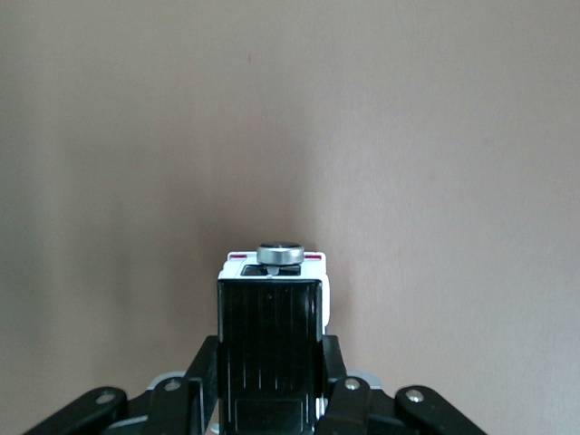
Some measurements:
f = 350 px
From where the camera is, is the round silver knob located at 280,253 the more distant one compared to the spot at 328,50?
No
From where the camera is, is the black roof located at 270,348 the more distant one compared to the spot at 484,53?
No
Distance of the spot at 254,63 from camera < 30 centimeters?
Yes
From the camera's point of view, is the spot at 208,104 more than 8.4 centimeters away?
Yes
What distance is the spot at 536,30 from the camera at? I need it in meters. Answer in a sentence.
The spot at 536,30 sits 0.177 meters from the camera.
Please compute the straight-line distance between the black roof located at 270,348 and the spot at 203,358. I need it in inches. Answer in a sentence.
The real-world distance between the black roof located at 270,348 and the spot at 203,358 is approximately 1.1 inches.
